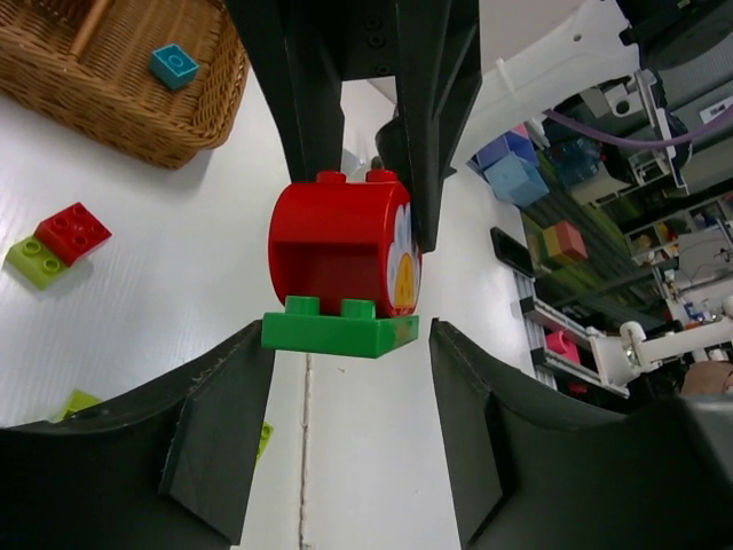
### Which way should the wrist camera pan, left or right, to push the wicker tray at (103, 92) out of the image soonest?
right

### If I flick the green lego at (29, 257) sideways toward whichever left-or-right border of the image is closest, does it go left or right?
left

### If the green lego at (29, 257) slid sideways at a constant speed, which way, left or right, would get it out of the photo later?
right

